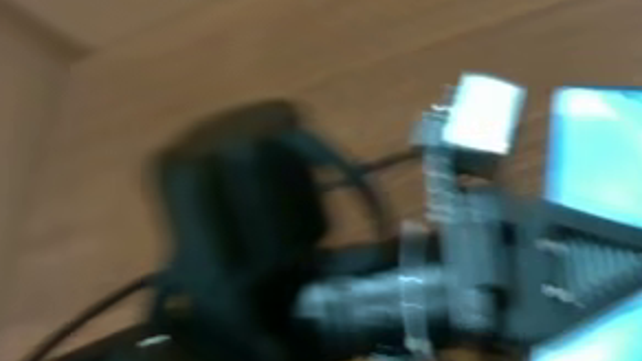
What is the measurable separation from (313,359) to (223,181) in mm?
97

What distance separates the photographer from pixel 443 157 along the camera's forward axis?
0.334 metres

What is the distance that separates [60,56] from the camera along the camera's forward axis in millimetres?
1073

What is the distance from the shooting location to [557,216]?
0.293 meters

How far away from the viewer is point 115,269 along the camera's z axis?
0.803 meters

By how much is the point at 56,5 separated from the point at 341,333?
0.776m

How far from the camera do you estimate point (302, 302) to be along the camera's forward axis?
327 millimetres

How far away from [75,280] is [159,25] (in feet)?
1.092

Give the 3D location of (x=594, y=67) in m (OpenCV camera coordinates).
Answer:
(0.199, -0.083, 0.504)

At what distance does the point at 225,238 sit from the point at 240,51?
534 millimetres

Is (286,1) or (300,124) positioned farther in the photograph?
(286,1)

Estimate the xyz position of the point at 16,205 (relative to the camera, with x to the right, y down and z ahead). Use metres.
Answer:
(-0.388, 0.035, 0.978)

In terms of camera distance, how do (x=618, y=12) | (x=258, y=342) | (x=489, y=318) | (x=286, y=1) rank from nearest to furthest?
(x=489, y=318) < (x=258, y=342) < (x=618, y=12) < (x=286, y=1)

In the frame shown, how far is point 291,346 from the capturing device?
323 mm

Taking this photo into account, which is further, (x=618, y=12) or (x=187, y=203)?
(x=618, y=12)

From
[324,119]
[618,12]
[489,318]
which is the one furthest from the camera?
[324,119]

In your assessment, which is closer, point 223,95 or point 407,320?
point 407,320

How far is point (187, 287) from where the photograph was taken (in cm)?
31.1

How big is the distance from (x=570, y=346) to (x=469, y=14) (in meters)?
0.375

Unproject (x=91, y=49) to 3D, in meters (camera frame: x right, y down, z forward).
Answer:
(-0.306, -0.175, 1.033)

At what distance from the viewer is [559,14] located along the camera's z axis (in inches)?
21.41

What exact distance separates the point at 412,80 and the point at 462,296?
360 mm

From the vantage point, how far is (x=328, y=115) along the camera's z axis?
674mm
